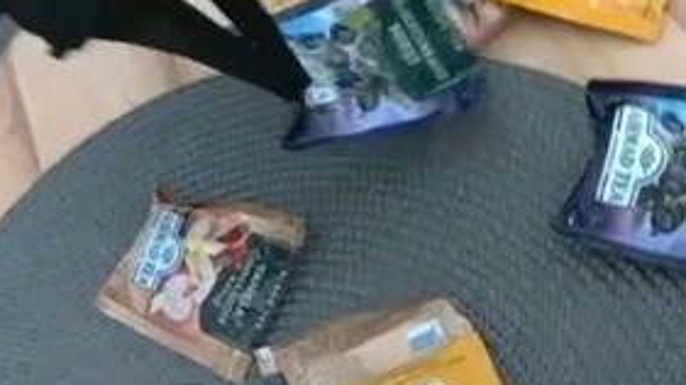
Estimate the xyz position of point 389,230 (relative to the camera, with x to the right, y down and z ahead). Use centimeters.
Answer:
(1.6, 1.5, 29.8)

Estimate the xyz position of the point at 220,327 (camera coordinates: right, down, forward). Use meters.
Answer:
(-0.046, 0.051, 0.291)

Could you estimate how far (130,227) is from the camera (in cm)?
33.0

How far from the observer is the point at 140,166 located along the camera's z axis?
1.125ft

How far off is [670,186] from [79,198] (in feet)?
0.768

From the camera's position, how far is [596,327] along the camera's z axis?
0.856 feet

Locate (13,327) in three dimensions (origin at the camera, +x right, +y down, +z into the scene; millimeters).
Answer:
(-142, 58, 323)

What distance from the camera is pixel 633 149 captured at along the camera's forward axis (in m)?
0.261

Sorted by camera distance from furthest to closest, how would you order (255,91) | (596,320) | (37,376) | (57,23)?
1. (255,91)
2. (37,376)
3. (596,320)
4. (57,23)

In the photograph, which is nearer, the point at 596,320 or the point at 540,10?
the point at 596,320

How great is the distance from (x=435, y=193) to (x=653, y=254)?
0.077 meters

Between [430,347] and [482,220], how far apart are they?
0.055m

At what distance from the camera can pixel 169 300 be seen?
0.994 feet

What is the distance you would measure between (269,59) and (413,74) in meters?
0.056

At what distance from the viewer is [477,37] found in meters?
0.321

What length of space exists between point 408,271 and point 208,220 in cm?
8.2

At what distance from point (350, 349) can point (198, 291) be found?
6.9 cm

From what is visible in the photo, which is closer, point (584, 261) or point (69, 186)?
point (584, 261)

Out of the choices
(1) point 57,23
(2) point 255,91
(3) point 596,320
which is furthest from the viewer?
(2) point 255,91

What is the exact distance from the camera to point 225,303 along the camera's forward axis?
0.294 m

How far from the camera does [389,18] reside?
0.951 feet

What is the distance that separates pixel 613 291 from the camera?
26.5 centimetres

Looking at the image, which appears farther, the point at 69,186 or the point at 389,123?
the point at 69,186
